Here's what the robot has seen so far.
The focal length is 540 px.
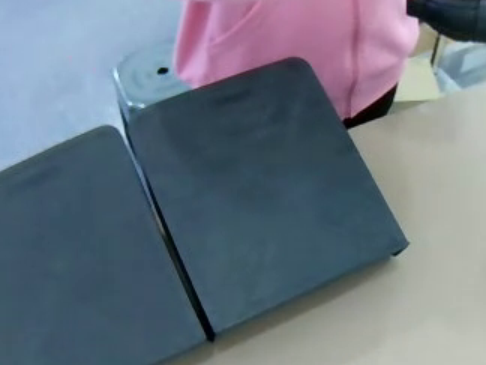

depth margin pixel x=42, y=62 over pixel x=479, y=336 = 6.2 ft
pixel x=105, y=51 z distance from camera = 7.8 ft
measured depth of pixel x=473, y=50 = 6.4 ft
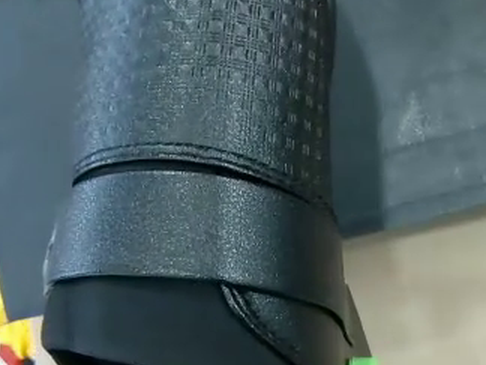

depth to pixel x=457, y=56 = 0.9 ft
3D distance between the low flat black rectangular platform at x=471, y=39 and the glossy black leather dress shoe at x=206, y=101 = 0.7 ft
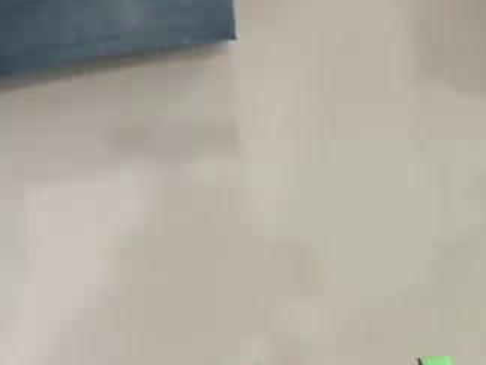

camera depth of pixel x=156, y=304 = 1.2 ft
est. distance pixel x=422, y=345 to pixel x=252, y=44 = 0.9 ft
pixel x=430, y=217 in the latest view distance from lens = 1.3 ft
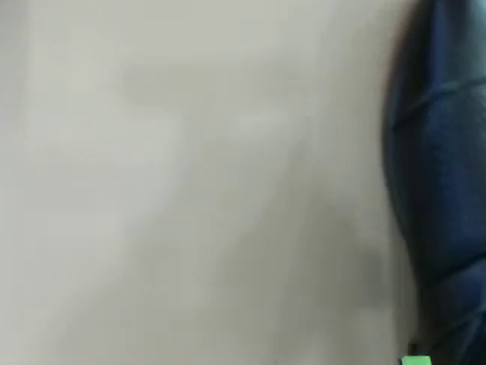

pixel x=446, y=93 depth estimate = 0.7 ft
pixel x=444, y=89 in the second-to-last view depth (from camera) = 1.3 ft
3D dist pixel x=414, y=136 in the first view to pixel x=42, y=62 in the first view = 7.0 ft
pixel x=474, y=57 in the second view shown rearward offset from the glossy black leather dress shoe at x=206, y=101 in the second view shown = 0.5 ft
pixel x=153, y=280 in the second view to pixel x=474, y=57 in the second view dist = 0.8 ft
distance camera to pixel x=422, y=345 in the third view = 1.3 ft
